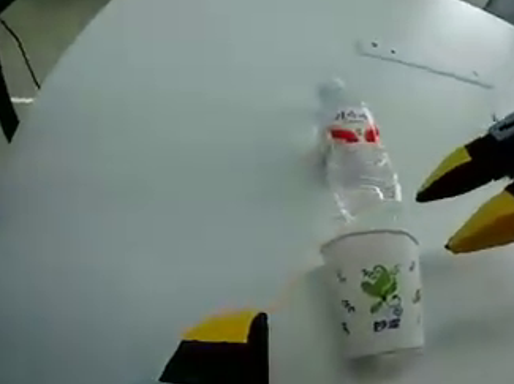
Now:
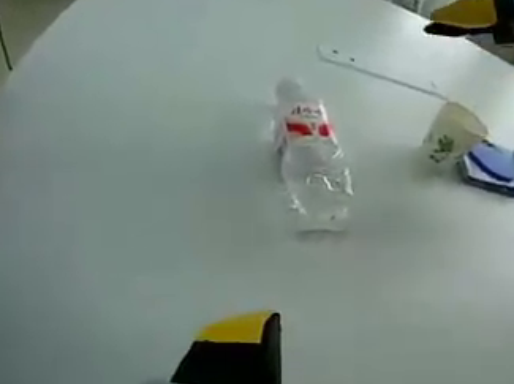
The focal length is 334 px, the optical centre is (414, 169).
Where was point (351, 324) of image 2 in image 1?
hidden
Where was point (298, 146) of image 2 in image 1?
[343, 152]
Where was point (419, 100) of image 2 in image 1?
[463, 91]
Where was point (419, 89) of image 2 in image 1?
[462, 79]
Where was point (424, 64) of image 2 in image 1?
[465, 51]
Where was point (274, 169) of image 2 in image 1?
[318, 174]
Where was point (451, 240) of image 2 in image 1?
hidden
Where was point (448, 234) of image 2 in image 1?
hidden
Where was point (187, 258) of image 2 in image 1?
[234, 273]
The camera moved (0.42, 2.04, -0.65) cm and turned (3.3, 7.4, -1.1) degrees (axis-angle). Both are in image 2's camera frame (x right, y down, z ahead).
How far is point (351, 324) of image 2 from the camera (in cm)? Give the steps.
In image 1: hidden, so can't triangulate
Depth by eye ≈ 23.6 cm
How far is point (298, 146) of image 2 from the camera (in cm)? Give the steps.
In image 1: (343, 152)
Lens distortion: too large to triangulate
Depth by eye ≈ 27.9 cm
